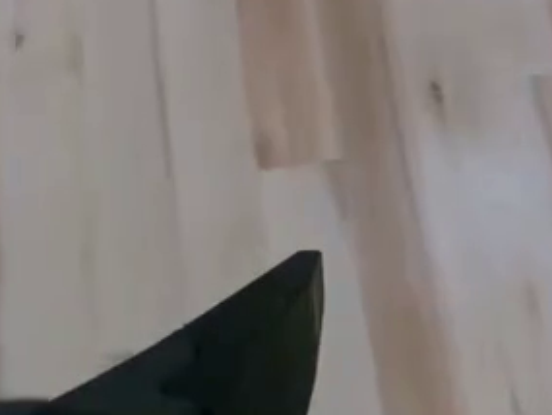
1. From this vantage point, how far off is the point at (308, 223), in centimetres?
Close to 33.2cm.
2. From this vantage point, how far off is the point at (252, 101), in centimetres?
Close to 34.9cm.
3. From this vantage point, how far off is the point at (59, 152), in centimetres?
Close to 36.0cm.
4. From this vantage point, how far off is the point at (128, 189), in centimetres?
Close to 35.1cm.
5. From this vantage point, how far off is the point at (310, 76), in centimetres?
Close to 34.6cm.
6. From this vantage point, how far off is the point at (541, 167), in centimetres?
Close to 31.7cm.
